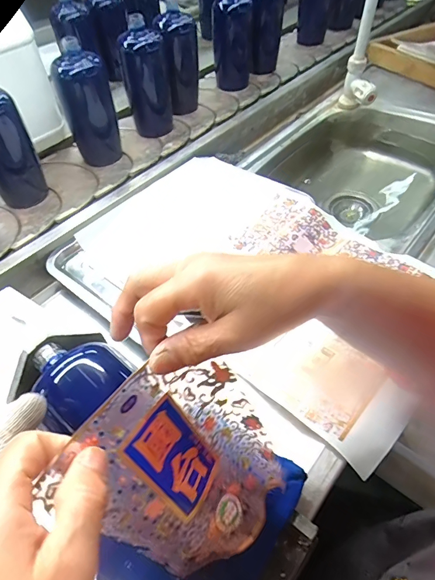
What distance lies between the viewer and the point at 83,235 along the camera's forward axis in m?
0.570

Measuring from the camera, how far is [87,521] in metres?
0.167

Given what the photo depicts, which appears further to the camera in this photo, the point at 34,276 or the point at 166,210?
the point at 166,210

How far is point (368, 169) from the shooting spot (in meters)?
0.831

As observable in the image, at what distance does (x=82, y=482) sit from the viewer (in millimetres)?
181

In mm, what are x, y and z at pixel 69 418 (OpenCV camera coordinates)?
(-107, 93, 275)

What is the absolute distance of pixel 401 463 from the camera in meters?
0.755

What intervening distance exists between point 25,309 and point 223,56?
705 mm

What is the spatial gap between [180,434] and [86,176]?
56.7 centimetres

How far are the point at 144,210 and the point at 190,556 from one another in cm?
48.1

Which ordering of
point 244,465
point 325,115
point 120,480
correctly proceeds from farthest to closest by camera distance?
point 325,115
point 244,465
point 120,480

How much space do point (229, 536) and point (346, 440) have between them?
15.9cm

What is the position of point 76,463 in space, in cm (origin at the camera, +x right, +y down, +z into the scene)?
(-7.1, 8.8, 19.3)

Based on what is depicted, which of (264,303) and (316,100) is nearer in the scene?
(264,303)

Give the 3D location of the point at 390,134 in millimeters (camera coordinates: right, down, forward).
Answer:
(383, -344, 842)

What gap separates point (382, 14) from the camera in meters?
1.267

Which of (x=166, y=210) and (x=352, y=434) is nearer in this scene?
(x=352, y=434)

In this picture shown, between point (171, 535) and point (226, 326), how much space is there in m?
0.133

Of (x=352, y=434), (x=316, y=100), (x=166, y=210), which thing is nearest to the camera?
(x=352, y=434)

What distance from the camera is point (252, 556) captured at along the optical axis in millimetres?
285

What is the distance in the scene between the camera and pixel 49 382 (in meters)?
0.295

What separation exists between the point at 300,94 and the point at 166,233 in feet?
1.904

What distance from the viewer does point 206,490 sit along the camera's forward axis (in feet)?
0.804
